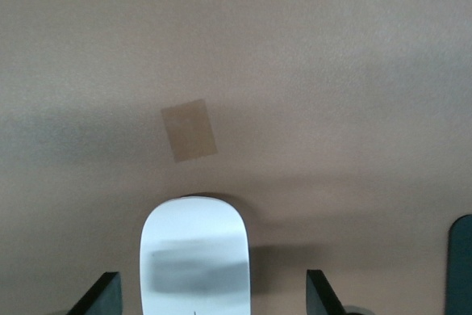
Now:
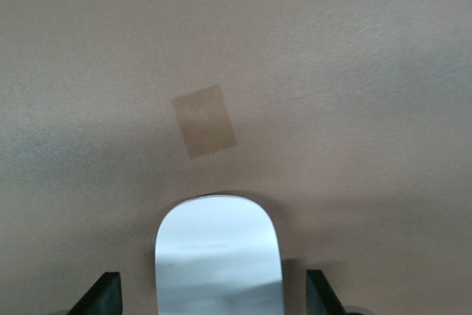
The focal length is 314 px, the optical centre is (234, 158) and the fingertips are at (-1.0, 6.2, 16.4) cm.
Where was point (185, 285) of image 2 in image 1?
[164, 272]
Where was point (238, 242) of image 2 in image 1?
[213, 238]
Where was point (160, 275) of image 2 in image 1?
[144, 263]
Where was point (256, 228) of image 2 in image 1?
[230, 226]
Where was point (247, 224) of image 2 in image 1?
[221, 223]
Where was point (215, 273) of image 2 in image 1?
[191, 265]
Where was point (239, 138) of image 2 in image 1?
[219, 147]
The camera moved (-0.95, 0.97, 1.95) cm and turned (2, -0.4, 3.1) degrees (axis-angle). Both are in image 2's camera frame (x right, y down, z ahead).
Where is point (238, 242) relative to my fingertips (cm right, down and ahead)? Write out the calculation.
In image 1: (213, 238)
Lens distortion: small
Corrected for the turn = (213, 238) rotated by (-2, 0.4, -3.1) degrees = (220, 251)
Shift in x = 220 − 238 = -18 px
Pixels from centre = 220 − 234 = -14 px
Depth = (focal length × move right − pixels from centre × move ahead) / shift = (314 × (-0.95) − (-14) × 1.95) / (-18) = (-298.3 − (-27.3)) / (-18) = -271 / (-18) = 15.1 cm
Right of the camera = (x − centre x) × depth / focal length = (238 − 234) × 15.1 / 314 = 0.2 cm
Down from the camera = (y − centre y) × depth / focal length = (242 − 158) × 15.1 / 314 = 4.0 cm
From the fingertips = (right, down, depth) − fingertips = (0.2, 4.0, 15.1) − (-1.0, 6.2, 16.4) = (1.2, -2.2, -1.3) cm
Would the fingertips close on that exact spot? no
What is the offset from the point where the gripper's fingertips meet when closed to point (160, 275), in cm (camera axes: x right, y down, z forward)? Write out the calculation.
In image 1: (144, 263)
Lens distortion: small
Corrected for the turn = (144, 263) rotated by (-2, 0.4, -3.1) degrees = (151, 280)
Shift in x = 151 − 160 = -9 px, too small to triangulate
Depth ≈ 14.9 cm
Right of the camera = (x − centre x) × depth / focal length = (160 − 234) × 14.9 / 314 = -3.5 cm
Down from the camera = (y − centre y) × depth / focal length = (275 − 158) × 14.9 / 314 = 5.6 cm
From the fingertips = (right, down, depth) − fingertips = (-3.5, 5.6, 14.9) − (-1.0, 6.2, 16.4) = (-2.5, -0.6, -1.5) cm
Would the fingertips close on that exact spot? maybe
